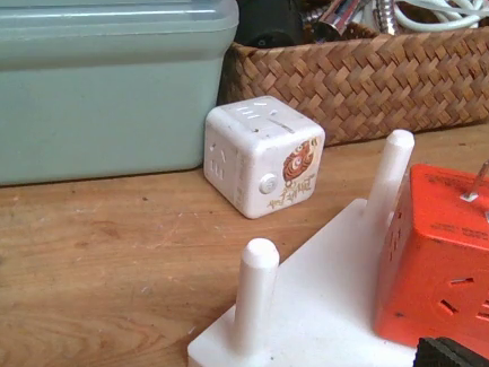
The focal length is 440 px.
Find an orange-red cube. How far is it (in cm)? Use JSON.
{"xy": [466, 269], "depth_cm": 16.2}
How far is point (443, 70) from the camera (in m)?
0.339
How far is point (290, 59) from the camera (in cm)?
30.1
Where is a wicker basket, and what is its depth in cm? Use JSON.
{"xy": [370, 76], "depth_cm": 32.3}
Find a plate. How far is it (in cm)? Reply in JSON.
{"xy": [313, 324], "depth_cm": 20.2}
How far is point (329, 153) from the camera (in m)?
0.356
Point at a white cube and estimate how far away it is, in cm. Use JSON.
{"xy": [263, 155], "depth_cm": 25.4}
